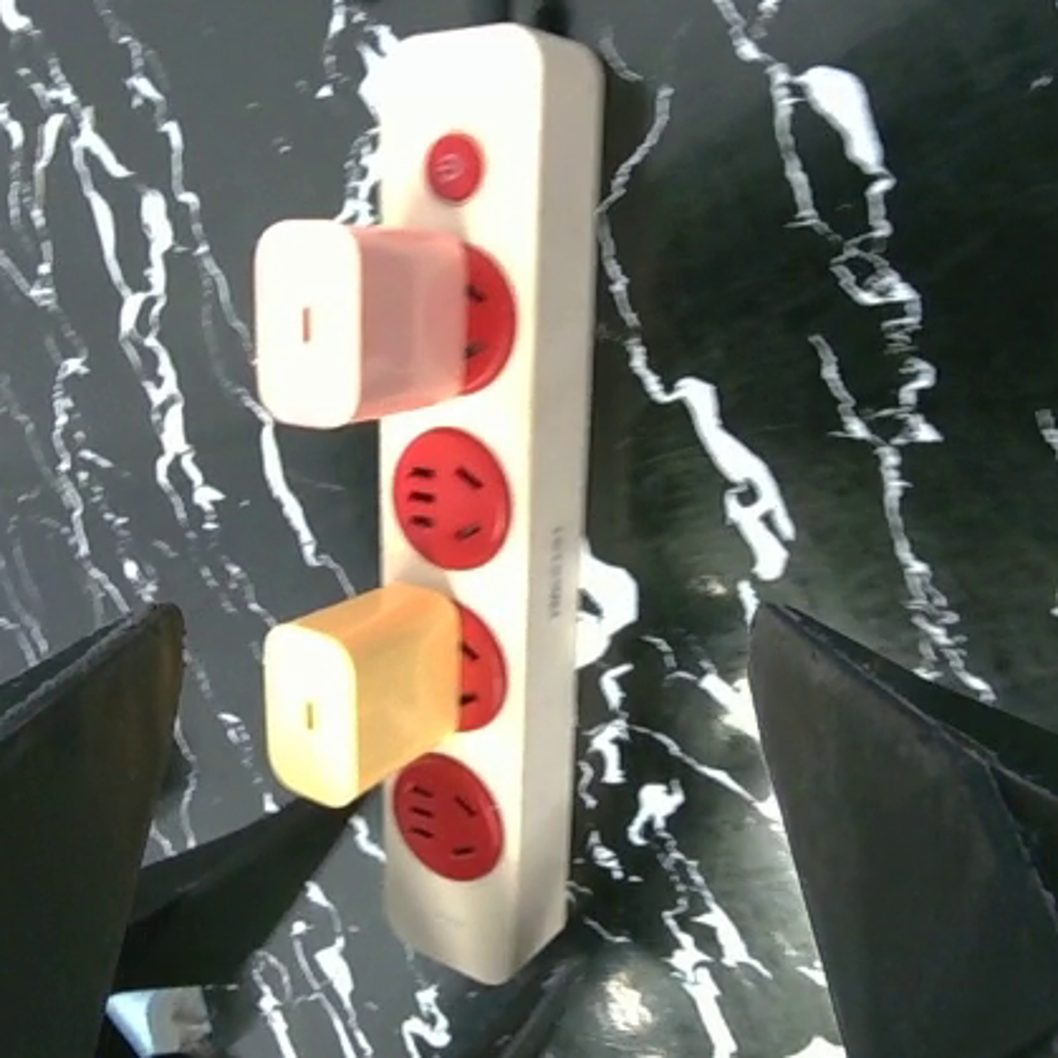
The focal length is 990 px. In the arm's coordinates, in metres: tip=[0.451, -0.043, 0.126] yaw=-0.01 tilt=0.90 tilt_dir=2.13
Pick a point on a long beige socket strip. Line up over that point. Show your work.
Long beige socket strip: pixel (506, 84)
Going straight down, the gripper lands at: (730, 516)
Gap right in the image: about -0.040 m
Gap up in the image: about 0.099 m
Image right, in the arm's axes = (cos(yaw), sin(yaw)) = (cos(-0.01), sin(-0.01)) = (1.000, -0.010)
Image up, in the arm's axes = (-sin(yaw), cos(yaw)) = (0.010, 1.000)
Move = gap right * image right + gap up * image up = -0.040 * (1.000, -0.010) + 0.099 * (0.010, 1.000) = (-0.039, 0.099) m
New position = tip + move = (0.451, -0.043) + (-0.039, 0.099) = (0.412, 0.056) m
Length of the move = sqrt((-0.039)^2 + 0.099^2) = 0.106 m
Lined up to begin with (within 0.02 m)? 0.106 >= 0.02, so no
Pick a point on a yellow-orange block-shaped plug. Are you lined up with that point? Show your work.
Yellow-orange block-shaped plug: pixel (359, 675)
Going straight down, the gripper lands at: (730, 516)
Gap right in the image: about -0.062 m
Gap up in the image: about -0.033 m
Image right, in the arm's axes = (cos(yaw), sin(yaw)) = (cos(-0.01), sin(-0.01)) = (1.000, -0.010)
Image up, in the arm's axes = (-sin(yaw), cos(yaw)) = (0.010, 1.000)
Move = gap right * image right + gap up * image up = -0.062 * (1.000, -0.010) + (-0.033) * (0.010, 1.000) = (-0.062, -0.032) m
New position = tip + move = (0.451, -0.043) + (-0.062, -0.032) = (0.389, -0.075) m
Length of the move = sqrt((-0.062)^2 + (-0.032)^2) = 0.070 m
Lined up (within 0.02 m)? 0.070 >= 0.02, so no
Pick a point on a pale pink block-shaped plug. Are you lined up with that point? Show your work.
Pale pink block-shaped plug: pixel (359, 304)
Going straight down, the gripper lands at: (730, 516)
Gap right in the image: about -0.052 m
Gap up in the image: about 0.050 m
Image right, in the arm's axes = (cos(yaw), sin(yaw)) = (cos(-0.01), sin(-0.01)) = (1.000, -0.010)
Image up, in the arm's axes = (-sin(yaw), cos(yaw)) = (0.010, 1.000)
Move = gap right * image right + gap up * image up = -0.052 * (1.000, -0.010) + 0.050 * (0.010, 1.000) = (-0.051, 0.051) m
New position = tip + move = (0.451, -0.043) + (-0.051, 0.051) = (0.400, 0.008) m
Length of the move = sqrt((-0.051)^2 + 0.051^2) = 0.072 m
Lined up (within 0.02 m)? 0.072 >= 0.02, so no
